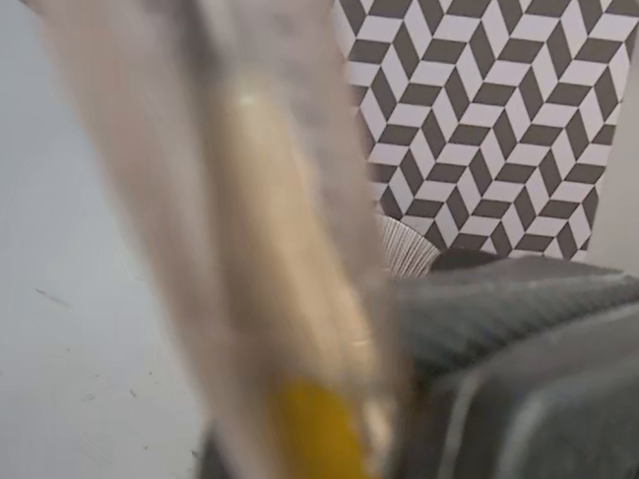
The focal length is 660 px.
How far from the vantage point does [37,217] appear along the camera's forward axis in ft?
1.579

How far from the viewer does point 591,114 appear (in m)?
0.585

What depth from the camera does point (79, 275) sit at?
459mm

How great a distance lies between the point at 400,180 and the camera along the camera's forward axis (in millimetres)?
681

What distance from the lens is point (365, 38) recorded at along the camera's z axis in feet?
2.092

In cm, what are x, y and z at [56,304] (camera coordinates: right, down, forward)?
(-13.6, 4.0, 43.7)

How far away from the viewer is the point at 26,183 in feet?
1.636

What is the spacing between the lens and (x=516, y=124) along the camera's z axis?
61.6 cm

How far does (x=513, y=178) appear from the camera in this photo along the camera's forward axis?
638 millimetres

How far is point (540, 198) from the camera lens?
636mm
